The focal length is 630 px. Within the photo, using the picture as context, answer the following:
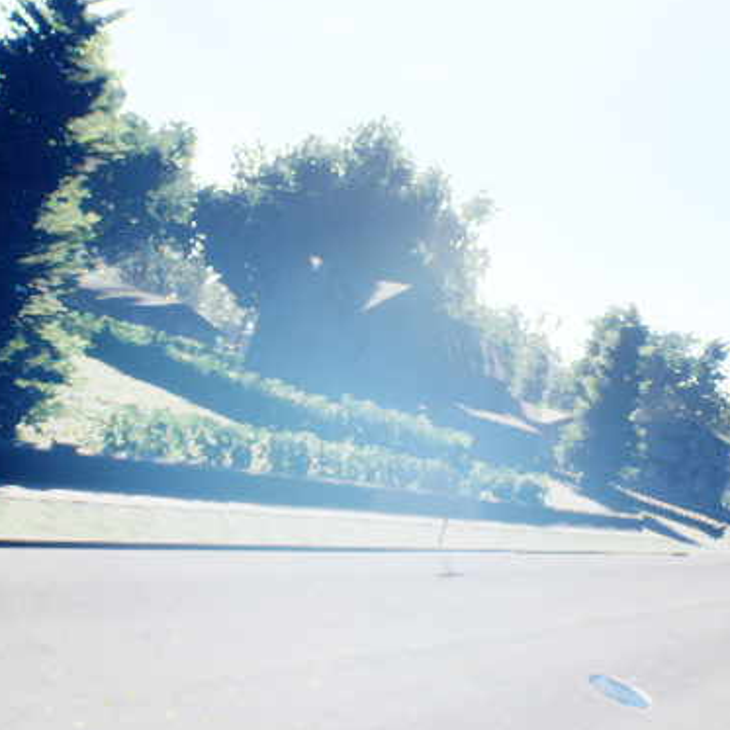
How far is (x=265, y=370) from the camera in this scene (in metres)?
48.5

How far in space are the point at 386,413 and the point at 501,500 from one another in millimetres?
6145

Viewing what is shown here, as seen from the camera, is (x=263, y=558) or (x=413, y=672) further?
(x=263, y=558)

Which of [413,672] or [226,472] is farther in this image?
[226,472]

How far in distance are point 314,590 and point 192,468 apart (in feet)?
18.3

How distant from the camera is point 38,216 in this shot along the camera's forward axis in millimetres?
14476

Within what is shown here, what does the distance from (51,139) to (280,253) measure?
4309 centimetres

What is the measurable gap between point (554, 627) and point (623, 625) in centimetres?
275

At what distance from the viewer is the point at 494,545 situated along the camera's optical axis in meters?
19.6

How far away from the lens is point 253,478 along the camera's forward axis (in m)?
17.4

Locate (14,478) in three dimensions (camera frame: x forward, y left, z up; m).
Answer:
(13.84, 6.98, -2.32)

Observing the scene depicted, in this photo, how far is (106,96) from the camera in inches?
560

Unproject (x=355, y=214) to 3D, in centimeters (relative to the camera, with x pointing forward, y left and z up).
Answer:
(6515, 60, 1545)

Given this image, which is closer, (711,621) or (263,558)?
(263,558)

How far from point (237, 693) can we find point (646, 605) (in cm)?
1393

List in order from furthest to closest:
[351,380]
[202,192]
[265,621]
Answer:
[202,192], [351,380], [265,621]

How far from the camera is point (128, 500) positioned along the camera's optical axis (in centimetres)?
1438

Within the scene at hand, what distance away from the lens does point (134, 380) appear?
37.8m

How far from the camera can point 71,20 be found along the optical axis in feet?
46.7

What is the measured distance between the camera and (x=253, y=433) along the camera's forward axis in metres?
18.1

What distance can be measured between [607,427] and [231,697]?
47.7 m

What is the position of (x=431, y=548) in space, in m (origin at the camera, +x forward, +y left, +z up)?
(17.18, -1.93, -5.09)

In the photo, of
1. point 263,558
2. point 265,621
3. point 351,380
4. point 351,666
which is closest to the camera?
point 351,666
